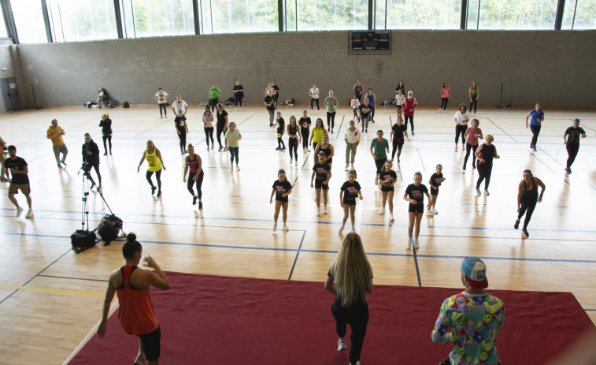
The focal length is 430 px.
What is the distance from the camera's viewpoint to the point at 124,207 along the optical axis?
11.8 metres

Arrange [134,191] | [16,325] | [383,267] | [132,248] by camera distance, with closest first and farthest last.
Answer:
[132,248] < [16,325] < [383,267] < [134,191]

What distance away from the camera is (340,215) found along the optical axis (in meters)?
10.9

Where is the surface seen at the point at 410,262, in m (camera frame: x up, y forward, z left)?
(-1.58, 8.58, -2.24)

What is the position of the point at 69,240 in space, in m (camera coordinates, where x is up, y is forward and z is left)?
(-1.34, 10.01, 5.31)

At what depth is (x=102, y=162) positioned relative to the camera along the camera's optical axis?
1642 cm

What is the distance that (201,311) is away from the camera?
700cm

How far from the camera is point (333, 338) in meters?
6.27

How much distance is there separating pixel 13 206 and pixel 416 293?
11214mm

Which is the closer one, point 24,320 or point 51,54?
point 24,320

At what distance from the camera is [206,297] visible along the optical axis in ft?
24.3

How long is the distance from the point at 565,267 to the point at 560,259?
1.08ft

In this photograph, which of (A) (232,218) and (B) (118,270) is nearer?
(B) (118,270)

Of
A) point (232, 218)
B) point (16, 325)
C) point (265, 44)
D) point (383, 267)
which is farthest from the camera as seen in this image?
point (265, 44)

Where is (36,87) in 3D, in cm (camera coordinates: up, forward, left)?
(695, 3142, 1908)

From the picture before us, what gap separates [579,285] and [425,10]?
22.2m

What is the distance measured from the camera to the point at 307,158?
52.6ft

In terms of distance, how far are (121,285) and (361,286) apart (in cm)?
258

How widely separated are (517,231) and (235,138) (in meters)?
8.74

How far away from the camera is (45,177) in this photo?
1461 centimetres

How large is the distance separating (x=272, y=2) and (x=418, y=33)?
367 inches

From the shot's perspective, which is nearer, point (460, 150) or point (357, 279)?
point (357, 279)

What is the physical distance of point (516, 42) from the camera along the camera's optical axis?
2545 cm
